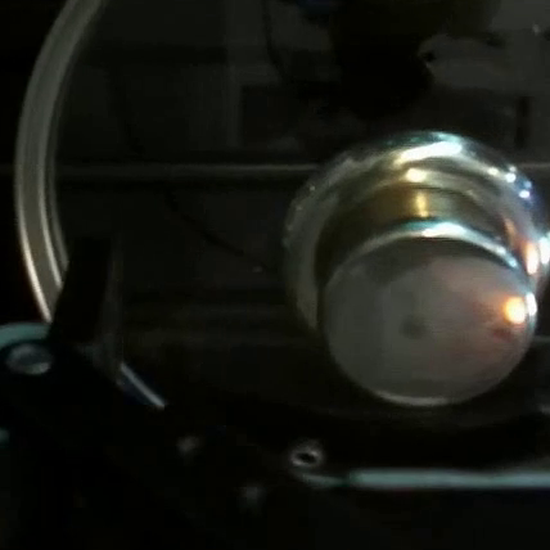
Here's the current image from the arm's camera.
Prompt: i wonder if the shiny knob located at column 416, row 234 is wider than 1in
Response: yes

